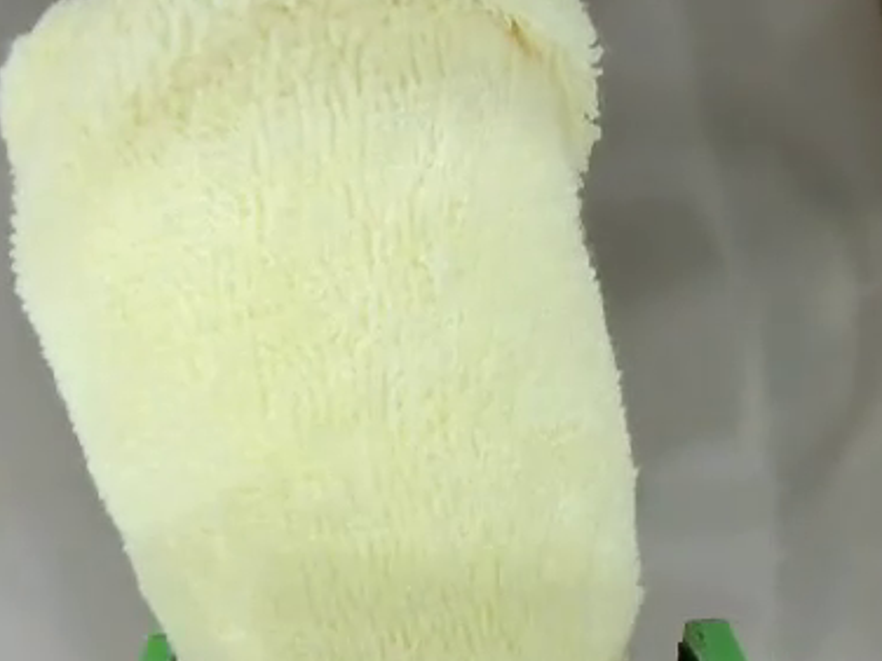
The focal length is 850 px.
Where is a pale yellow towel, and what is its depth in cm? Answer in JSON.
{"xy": [336, 423], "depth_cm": 9.1}
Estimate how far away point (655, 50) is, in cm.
14.1
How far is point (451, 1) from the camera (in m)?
0.08
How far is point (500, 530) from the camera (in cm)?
9.8
